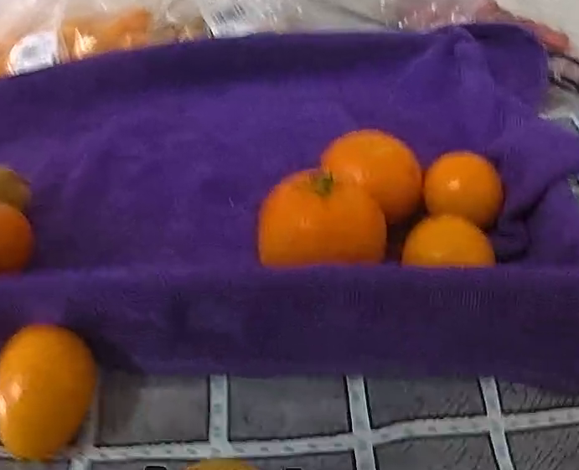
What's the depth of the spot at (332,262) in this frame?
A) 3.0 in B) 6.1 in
B

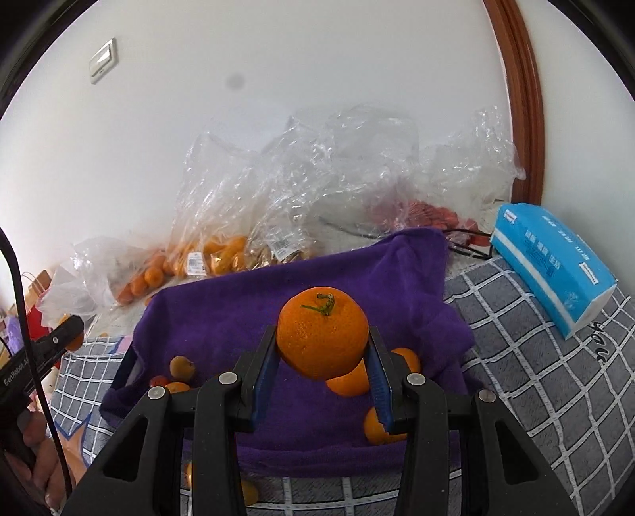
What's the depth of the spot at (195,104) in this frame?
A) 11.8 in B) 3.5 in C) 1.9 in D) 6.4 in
A

